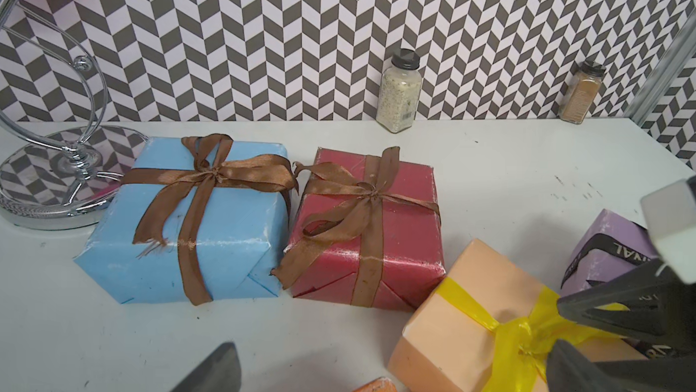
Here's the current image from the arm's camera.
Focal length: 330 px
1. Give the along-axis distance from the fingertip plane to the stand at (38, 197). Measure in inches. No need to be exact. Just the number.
9
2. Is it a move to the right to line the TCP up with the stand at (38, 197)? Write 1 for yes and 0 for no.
0
